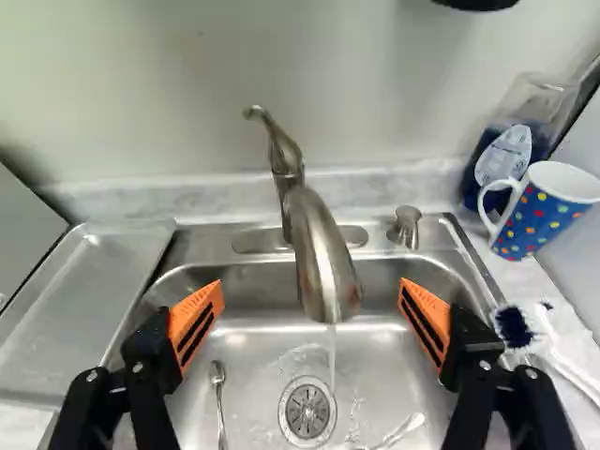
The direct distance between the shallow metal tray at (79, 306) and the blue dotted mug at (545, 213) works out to 67.9 centimetres.
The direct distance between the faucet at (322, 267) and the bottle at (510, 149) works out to 34.1 centimetres.
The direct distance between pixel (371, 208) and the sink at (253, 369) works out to 40.5 centimetres.
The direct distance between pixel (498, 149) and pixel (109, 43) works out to 54.8 centimetres.
